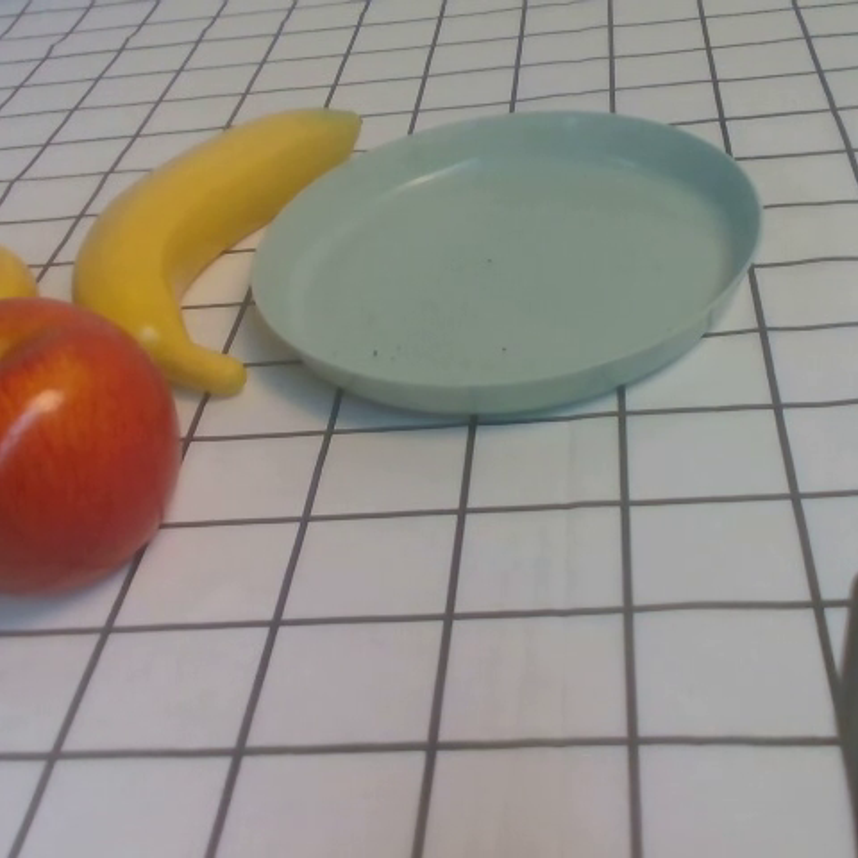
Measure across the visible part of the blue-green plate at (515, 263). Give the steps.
Physical size ≈ 18.1 cm
Edge pixels: (252, 285), (756, 243)
Apparent size = √((756 - 252)² + (285 - 243)²) = 506 px
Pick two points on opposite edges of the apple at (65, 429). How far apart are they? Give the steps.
Physical size ≈ 8.1 cm
Edge pixels: (65, 302), (65, 588)
Apparent size = 588 - 302 = 286 px
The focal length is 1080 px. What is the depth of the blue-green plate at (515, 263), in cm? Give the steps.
Distance from the camera = focal length × physical size / apparent size = 1080 × 18.1 / 506 = 38.6 cm
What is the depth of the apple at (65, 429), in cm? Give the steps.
Distance from the camera = focal length × physical size / apparent size = 1080 × 8.1 / 286 = 30.6 cm
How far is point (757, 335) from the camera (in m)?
0.36
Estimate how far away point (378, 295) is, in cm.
40.5
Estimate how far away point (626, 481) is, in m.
0.32
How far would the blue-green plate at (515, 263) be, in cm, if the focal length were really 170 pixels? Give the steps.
Distance from the camera = focal length × physical size / apparent size = 170 × 18.1 / 506 = 6.1 cm
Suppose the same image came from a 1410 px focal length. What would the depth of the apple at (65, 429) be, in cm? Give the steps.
Distance from the camera = focal length × physical size / apparent size = 1410 × 8.1 / 286 = 39.9 cm
